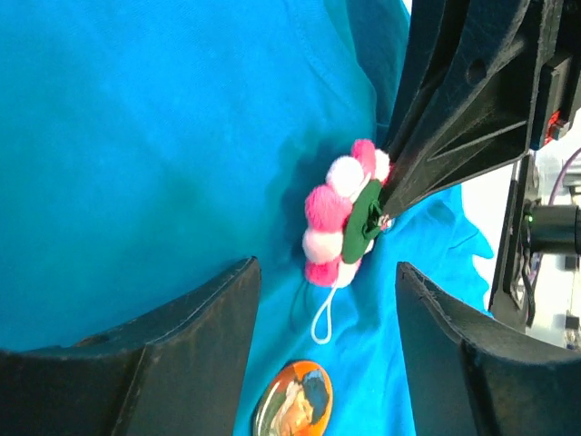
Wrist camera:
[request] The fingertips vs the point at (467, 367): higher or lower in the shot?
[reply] In the shot, the fingertips appear higher than the point at (467, 367).
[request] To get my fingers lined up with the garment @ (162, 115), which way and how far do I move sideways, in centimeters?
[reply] Roughly 5.0 cm left for the garment @ (162, 115).
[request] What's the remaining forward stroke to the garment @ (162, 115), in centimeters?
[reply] Around 1.9 cm to go.
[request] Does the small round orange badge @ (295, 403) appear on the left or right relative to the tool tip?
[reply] Left, that's it.
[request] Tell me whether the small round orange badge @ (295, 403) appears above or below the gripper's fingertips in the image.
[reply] The small round orange badge @ (295, 403) appears below the gripper's fingertips in the image.
